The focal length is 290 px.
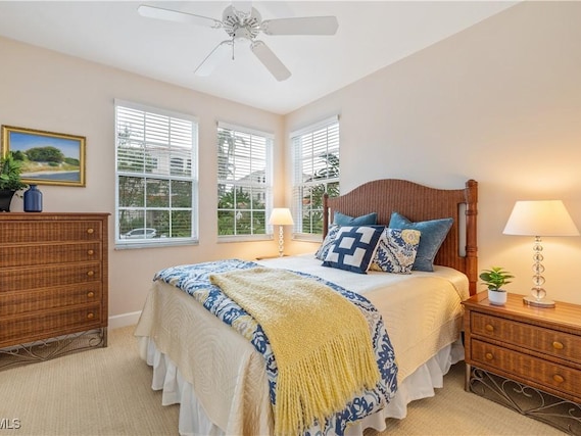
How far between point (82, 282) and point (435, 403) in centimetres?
278

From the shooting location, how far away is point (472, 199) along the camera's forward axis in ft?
7.95

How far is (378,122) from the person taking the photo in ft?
10.4

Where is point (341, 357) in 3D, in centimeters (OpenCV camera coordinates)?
(22, 61, 128)

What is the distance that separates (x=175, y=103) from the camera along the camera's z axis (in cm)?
335

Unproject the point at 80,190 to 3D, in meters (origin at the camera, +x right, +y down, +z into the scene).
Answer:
(-2.07, -0.27, 2.77)

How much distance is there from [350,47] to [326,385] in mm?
2699

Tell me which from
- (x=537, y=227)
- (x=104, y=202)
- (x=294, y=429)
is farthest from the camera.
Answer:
(x=104, y=202)

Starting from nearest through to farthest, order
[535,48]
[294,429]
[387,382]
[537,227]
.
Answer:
[294,429] → [387,382] → [537,227] → [535,48]

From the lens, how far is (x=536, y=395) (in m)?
1.99

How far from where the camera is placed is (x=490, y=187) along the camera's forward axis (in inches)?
95.0

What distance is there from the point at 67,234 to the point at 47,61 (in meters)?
1.66

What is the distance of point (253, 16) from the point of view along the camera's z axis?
1824 mm

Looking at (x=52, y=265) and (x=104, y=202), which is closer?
(x=52, y=265)

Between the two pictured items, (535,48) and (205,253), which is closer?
(535,48)

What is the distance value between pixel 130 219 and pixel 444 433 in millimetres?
3190

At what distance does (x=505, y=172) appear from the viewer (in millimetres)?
2339

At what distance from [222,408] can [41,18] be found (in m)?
3.07

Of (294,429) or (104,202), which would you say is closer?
(294,429)

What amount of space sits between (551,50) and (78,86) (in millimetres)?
3938

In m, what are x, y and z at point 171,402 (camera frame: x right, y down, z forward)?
(-0.73, 1.13, 1.75)

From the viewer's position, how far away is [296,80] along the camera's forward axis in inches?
129

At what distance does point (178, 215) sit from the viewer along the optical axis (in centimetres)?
344
